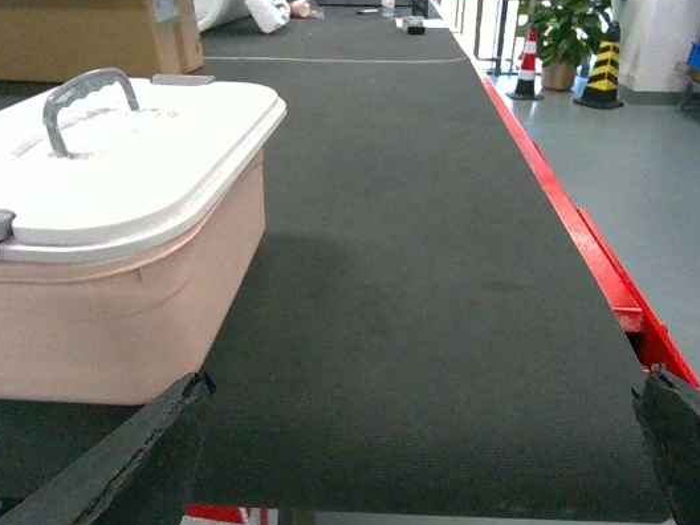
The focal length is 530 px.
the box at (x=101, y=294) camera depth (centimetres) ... 31.3
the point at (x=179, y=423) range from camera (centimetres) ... 9.0
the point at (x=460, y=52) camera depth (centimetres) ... 166.8
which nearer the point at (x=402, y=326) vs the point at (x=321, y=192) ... point at (x=402, y=326)
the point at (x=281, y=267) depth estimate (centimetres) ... 56.2
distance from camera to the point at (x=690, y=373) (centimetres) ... 45.6
